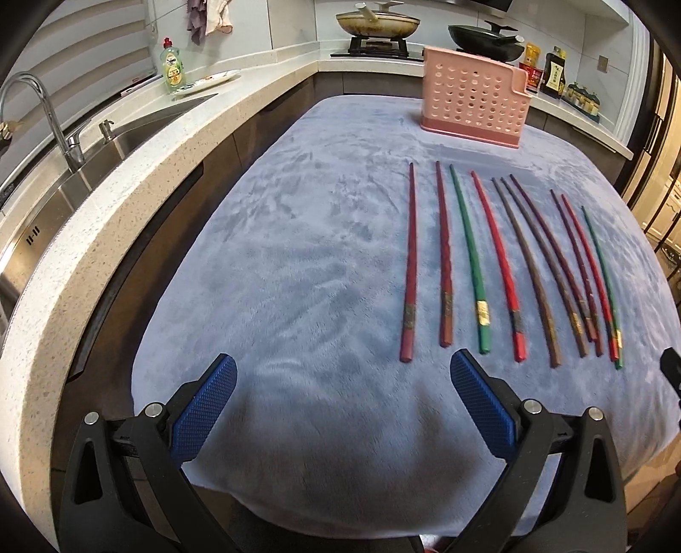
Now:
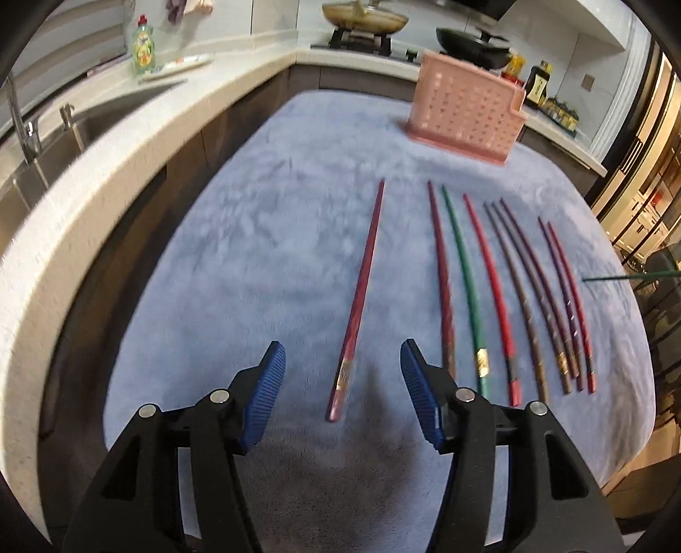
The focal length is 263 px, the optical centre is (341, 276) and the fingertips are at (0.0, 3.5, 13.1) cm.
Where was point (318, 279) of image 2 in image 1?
[328, 240]
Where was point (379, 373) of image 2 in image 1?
[380, 317]
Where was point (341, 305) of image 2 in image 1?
[347, 260]
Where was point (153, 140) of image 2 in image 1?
[190, 143]
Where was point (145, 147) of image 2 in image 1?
[184, 147]
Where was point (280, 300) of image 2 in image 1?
[294, 257]
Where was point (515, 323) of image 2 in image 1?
[521, 281]
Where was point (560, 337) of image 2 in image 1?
[573, 297]
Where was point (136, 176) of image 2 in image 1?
[177, 170]
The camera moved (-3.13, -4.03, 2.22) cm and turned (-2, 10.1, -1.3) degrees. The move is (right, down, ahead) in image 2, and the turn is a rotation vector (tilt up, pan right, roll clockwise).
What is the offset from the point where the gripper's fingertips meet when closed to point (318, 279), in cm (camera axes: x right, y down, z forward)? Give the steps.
Same point in image 1: (328, 240)
Lens distortion: small
Without the rotation = (328, 240) rotated by (2, -10.1, 1.3) degrees = (281, 229)
Shift in y = 229 - 279 = -50 px
Pixels from centre = 229 - 276 = -47 px
Depth = (focal length * move down - pixels from centre * move ahead) / shift = (263 * (-4.03) - (-47) * 2.22) / (-50) = (-1059.89 - (-104.34)) / (-50) = -955.55 / (-50) = 19.1 cm
Right of the camera = (x - centre x) * depth / focal length = (318 - 341) * 19.1 / 263 = -1.7 cm
Down from the camera = (y - centre y) * depth / focal length = (279 - 276) * 19.1 / 263 = 0.2 cm
From the fingertips = (right, down, depth) - fingertips = (-1.7, 0.2, 19.1) - (0.0, 3.5, 13.1) = (-1.7, -3.3, 6.0) cm
If I closed now, would that point be between the fingertips? no
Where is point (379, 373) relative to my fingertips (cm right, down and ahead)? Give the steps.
Same point in image 1: (380, 317)
Lens distortion: too large to triangulate
Depth ≈ 15.7 cm
Right of the camera ≈ 2.4 cm
Down from the camera ≈ 6.2 cm
From the fingertips = (right, down, depth) - fingertips = (2.4, 6.2, 15.7) - (0.0, 3.5, 13.1) = (2.4, 2.7, 2.6) cm
If I closed now, would that point be between the fingertips? no
